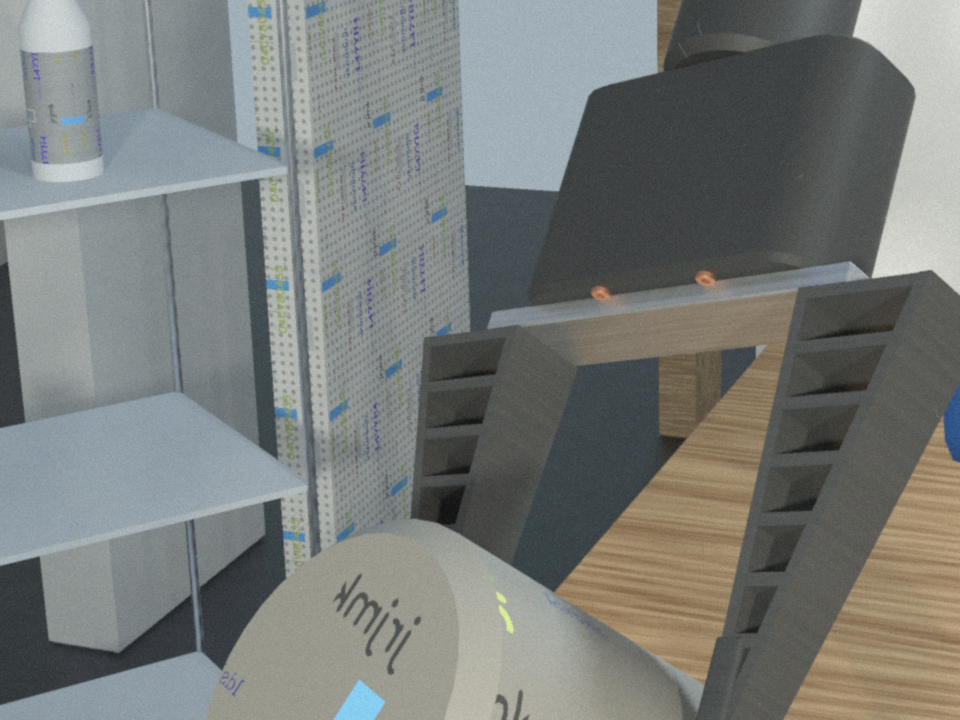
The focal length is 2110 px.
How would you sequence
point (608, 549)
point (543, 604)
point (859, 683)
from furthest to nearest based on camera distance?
point (608, 549) > point (859, 683) > point (543, 604)

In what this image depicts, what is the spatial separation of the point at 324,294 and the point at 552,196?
2967 mm

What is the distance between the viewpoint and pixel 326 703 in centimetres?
43.3

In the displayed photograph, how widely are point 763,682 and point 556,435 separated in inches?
126.78

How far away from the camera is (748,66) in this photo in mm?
524

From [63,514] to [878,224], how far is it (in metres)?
1.430

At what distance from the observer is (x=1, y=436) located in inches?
80.30

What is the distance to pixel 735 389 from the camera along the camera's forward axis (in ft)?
4.219

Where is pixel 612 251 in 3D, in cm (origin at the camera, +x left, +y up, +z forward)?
(-3.3, 2.7, 52.6)

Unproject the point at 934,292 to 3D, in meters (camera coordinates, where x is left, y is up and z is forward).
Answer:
(-0.099, 0.015, 0.458)

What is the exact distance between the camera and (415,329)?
257.4 cm

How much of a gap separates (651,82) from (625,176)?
2.9cm

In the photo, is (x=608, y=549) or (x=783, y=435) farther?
(x=608, y=549)

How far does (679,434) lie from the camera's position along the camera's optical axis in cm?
362.9

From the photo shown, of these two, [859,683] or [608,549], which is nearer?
[859,683]

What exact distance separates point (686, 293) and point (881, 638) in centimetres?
49.1

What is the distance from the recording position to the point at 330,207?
2325 mm

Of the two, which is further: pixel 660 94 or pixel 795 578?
pixel 660 94

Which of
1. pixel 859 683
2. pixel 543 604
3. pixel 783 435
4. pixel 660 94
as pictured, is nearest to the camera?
pixel 543 604

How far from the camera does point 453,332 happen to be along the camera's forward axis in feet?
8.815

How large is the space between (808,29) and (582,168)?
0.222 ft

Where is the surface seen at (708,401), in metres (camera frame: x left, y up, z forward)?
(-0.397, -0.072, 3.674)

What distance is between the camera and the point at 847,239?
1.621ft
